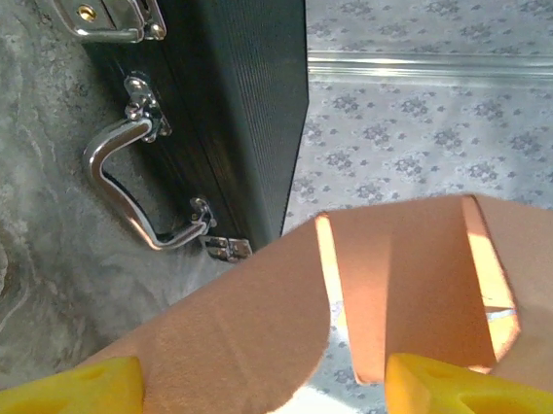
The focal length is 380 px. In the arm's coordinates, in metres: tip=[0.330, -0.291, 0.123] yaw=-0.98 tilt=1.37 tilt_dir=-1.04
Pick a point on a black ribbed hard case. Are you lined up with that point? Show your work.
Black ribbed hard case: at (223, 96)
Going straight down, the gripper lands at: (262, 376)
Gap right in the picture ≈ 0.107 m, after correcting for the viewing angle (in raw pixels, the point is left of the landing spot)
Gap up in the picture ≈ 0.048 m
Picture right, in the arm's axes = (cos(yaw), sin(yaw)) = (cos(-0.98), sin(-0.98)) = (0.557, -0.830)
Picture up, in the arm's axes = (-sin(yaw), cos(yaw)) = (0.830, 0.557)
Move = gap right × picture right + gap up × picture up = 0.107 × (0.557, -0.830) + 0.048 × (0.830, 0.557) = (0.099, -0.062) m
Goal = tip + move = (0.330, -0.291) + (0.099, -0.062) = (0.429, -0.353) m
Distance to move = √(0.099² + (-0.062)²) = 0.117 m
Lined up (within 0.02 m)? 0.117 ≥ 0.02, so no
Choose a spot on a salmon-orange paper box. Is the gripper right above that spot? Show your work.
Salmon-orange paper box: at (233, 329)
Going straight down, the gripper lands at: (262, 376)
Gap right in the picture ≈ 0.007 m, after correcting for the viewing angle (in raw pixels, the point is left of the landing spot)
Gap up in the picture ≈ 0.007 m
Picture right, in the arm's axes = (cos(yaw), sin(yaw)) = (cos(-0.98), sin(-0.98)) = (0.557, -0.830)
Picture up, in the arm's axes = (-sin(yaw), cos(yaw)) = (0.830, 0.557)
Move = gap right × picture right + gap up × picture up = 0.007 × (0.557, -0.830) + 0.007 × (0.830, 0.557) = (0.010, -0.002) m
Goal = tip + move = (0.330, -0.291) + (0.010, -0.002) = (0.340, -0.293) m
Distance to move = √(0.010² + (-0.002)²) = 0.010 m
Lined up (within 0.02 m)? 0.010 < 0.02, so yes
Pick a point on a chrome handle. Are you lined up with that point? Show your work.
Chrome handle: at (121, 198)
Going straight down, the gripper lands at: (262, 376)
Gap right in the picture ≈ 0.097 m, after correcting for the viewing angle (in raw pixels, the point is left of the landing spot)
Gap up in the picture ≈ -0.002 m
Picture right, in the arm's axes = (cos(yaw), sin(yaw)) = (cos(-0.98), sin(-0.98)) = (0.557, -0.830)
Picture up, in the arm's axes = (-sin(yaw), cos(yaw)) = (0.830, 0.557)
Move = gap right × picture right + gap up × picture up = 0.097 × (0.557, -0.830) + (-0.002) × (0.830, 0.557) = (0.052, -0.082) m
Goal = tip + move = (0.330, -0.291) + (0.052, -0.082) = (0.382, -0.373) m
Distance to move = √(0.052² + (-0.082)²) = 0.097 m
Lined up (within 0.02 m)? 0.097 ≥ 0.02, so no
